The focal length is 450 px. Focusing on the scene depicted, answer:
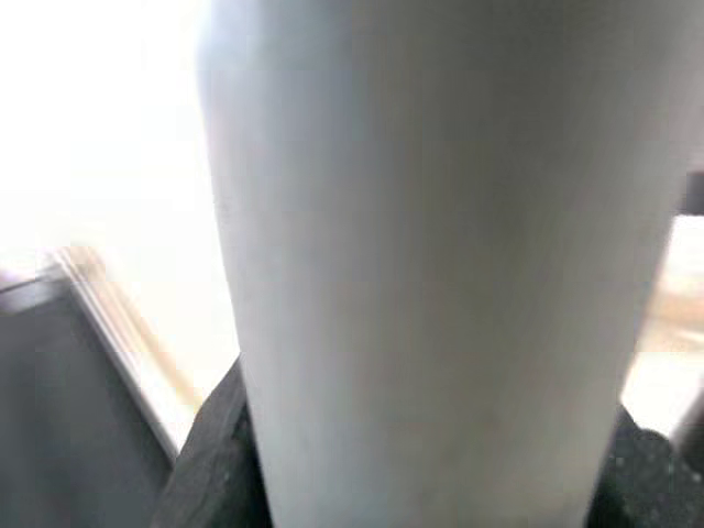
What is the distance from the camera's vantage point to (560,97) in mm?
45

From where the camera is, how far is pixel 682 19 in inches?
1.86

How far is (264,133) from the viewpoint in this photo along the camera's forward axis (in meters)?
0.051

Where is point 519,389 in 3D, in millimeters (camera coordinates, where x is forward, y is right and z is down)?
(56, 21, 16)

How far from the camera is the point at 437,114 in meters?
0.046

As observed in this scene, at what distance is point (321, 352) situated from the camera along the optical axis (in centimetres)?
5.7

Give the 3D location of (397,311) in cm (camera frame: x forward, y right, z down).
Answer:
(5.3, 0.6, 0.6)

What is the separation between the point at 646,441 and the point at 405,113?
0.060m

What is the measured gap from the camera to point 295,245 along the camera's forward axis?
0.176ft

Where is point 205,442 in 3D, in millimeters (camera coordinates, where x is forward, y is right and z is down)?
(64, -20, 26)

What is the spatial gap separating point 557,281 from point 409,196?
0.020m

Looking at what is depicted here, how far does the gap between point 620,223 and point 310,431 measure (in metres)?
0.047

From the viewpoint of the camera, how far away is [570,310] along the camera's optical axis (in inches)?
2.11

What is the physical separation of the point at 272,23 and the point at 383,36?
1.2 cm

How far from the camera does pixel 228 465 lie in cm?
6.1

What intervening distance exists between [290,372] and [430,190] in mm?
30

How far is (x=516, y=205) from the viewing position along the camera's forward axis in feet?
0.159
